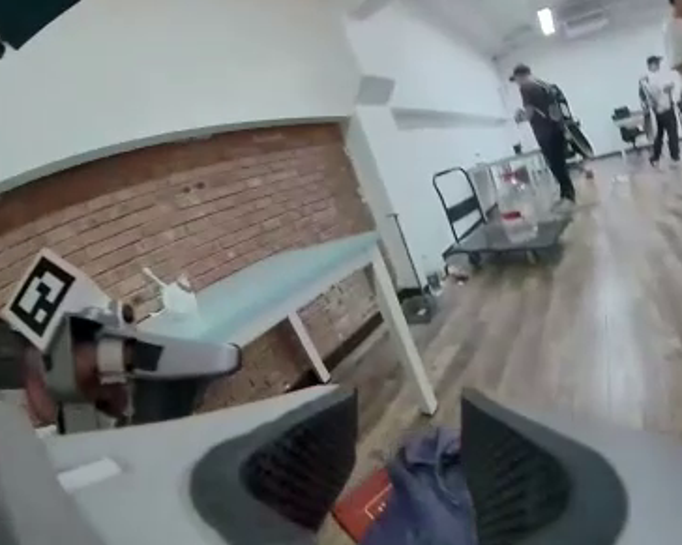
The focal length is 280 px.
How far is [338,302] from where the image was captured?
5.907 ft

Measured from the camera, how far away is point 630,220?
1.551 m

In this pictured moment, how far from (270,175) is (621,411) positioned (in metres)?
1.910

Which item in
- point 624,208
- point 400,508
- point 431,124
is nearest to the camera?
point 400,508

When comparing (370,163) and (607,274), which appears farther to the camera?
(370,163)

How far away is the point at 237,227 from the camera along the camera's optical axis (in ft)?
4.702

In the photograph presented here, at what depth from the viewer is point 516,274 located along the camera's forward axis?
175.8cm

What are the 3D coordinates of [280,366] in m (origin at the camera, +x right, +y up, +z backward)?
(-0.329, -0.491, -1.497)

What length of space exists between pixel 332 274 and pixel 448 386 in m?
0.795

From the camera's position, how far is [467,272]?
7.059ft

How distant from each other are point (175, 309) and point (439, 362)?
1.153 meters

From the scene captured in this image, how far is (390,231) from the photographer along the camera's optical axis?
201.4 centimetres

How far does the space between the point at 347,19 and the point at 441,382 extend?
7.943ft

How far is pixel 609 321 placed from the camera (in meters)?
0.918

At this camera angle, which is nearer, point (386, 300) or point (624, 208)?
point (386, 300)

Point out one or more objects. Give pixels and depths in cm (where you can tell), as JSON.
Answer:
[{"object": "red case", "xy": [364, 508], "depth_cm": 30.9}, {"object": "cloth", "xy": [435, 523]}]

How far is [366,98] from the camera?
1.834 metres

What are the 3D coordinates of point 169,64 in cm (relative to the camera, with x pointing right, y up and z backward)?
(-85.8, 93.6, -108.9)
